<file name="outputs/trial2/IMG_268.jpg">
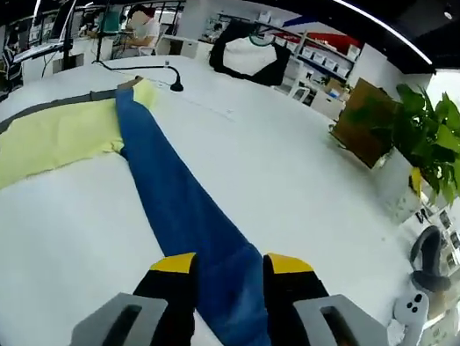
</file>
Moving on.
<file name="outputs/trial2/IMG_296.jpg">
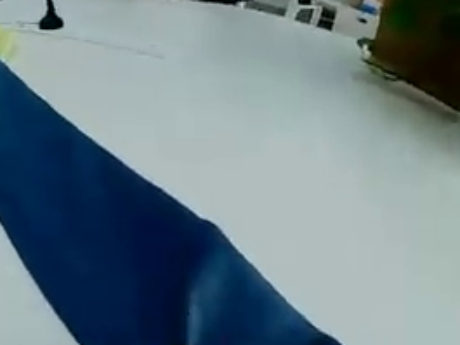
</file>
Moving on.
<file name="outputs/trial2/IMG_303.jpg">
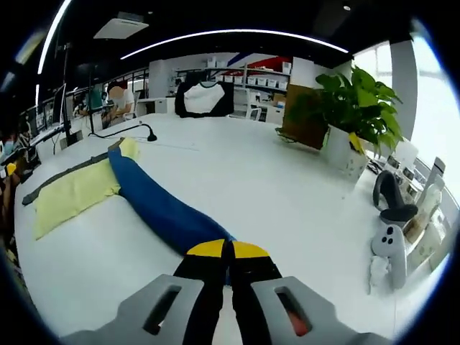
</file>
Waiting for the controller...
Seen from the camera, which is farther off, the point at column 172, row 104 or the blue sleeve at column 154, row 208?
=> The point at column 172, row 104
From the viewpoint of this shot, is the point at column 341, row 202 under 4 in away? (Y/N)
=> N
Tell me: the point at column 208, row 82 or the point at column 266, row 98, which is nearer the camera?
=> The point at column 208, row 82
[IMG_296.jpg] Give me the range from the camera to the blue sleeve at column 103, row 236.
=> 6.2 in
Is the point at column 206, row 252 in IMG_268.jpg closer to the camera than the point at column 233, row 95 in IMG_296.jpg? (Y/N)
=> Y
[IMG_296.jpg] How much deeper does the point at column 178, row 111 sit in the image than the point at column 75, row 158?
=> 3.6 in
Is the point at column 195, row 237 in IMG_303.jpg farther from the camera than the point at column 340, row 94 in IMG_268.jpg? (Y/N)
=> N
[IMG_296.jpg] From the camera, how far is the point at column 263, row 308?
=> 5.5 in
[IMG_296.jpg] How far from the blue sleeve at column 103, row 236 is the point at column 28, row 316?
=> 2.0 in
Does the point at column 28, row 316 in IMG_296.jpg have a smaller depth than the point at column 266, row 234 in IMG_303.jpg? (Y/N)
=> Y
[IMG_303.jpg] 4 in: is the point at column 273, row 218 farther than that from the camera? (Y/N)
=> Y
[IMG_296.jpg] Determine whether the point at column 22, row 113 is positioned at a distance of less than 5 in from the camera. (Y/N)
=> N
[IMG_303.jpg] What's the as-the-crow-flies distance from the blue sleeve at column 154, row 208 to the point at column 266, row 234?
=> 6.5 in
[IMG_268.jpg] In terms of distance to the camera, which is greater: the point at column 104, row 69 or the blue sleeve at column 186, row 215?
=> The point at column 104, row 69
